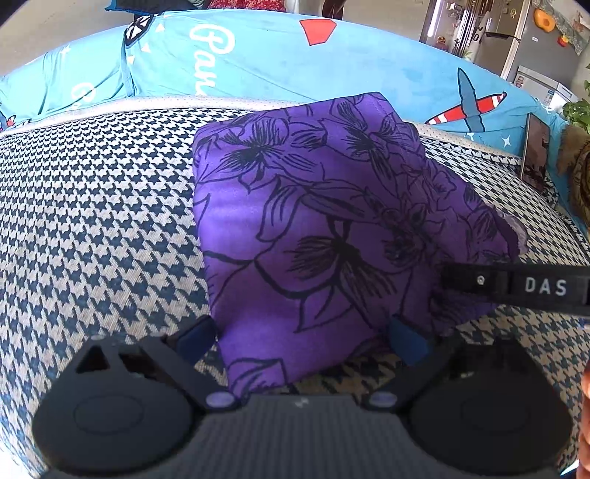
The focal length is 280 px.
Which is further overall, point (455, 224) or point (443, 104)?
point (443, 104)

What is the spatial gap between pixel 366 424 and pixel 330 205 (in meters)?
0.152

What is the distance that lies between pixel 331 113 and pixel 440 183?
5.52 inches

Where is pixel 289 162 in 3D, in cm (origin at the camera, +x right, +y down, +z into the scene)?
(-0.9, -7.2, 20.6)

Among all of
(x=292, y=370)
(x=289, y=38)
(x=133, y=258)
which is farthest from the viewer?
(x=289, y=38)

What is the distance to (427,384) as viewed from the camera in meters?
0.063

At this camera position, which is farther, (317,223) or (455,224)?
(455,224)

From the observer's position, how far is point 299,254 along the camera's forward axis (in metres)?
0.166

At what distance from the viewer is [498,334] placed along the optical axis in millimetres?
185

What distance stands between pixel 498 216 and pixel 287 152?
223 mm

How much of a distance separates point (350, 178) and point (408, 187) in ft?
0.223

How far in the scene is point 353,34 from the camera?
33.9 cm

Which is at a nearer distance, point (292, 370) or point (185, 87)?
point (292, 370)

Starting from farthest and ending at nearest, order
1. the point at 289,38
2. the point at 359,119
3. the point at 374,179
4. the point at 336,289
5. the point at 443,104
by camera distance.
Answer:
the point at 443,104 > the point at 289,38 > the point at 359,119 > the point at 374,179 > the point at 336,289

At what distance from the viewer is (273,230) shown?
173 millimetres

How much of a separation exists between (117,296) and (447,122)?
547 mm

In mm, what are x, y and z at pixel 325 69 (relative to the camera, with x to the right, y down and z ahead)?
(40, -301, 373)

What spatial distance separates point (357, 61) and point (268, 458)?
1.609ft

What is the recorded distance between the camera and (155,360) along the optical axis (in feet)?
0.230

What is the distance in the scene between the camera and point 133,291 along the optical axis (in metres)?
0.181

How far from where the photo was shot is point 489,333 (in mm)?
186

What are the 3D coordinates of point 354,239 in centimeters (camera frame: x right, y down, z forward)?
(3.4, -0.9, 17.2)

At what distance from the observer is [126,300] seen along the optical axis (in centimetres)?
17.4
